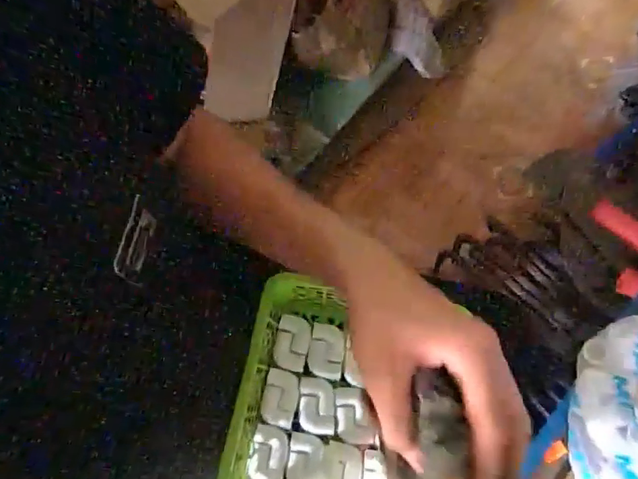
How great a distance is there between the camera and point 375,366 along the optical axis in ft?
1.030

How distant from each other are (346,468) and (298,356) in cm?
12.5

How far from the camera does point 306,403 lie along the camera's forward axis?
535 mm

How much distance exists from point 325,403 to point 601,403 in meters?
0.263

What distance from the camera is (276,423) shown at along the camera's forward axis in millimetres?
520

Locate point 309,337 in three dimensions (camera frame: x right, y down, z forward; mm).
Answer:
(-11, 109, 550)

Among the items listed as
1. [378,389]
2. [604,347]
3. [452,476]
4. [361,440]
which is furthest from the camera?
[361,440]

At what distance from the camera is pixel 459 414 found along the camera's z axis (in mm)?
279

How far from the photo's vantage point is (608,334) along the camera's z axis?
1.260 feet

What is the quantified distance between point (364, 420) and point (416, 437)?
257 millimetres

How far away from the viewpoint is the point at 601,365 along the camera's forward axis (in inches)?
15.12

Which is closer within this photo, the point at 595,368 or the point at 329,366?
the point at 595,368

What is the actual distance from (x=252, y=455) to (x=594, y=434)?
32.1 centimetres

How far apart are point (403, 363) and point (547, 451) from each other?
0.704 feet

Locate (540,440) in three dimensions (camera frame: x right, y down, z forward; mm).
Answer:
(191, 174, 427)

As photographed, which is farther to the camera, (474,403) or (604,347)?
(604,347)

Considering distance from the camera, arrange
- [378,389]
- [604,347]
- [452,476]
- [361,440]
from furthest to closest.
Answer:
[361,440]
[604,347]
[378,389]
[452,476]

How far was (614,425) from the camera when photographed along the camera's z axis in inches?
15.25

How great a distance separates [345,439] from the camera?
526 mm

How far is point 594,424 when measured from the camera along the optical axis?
394 mm

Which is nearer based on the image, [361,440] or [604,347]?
[604,347]

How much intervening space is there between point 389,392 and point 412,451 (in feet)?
0.118

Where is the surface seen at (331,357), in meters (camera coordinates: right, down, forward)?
(0.014, 0.130, 0.543)
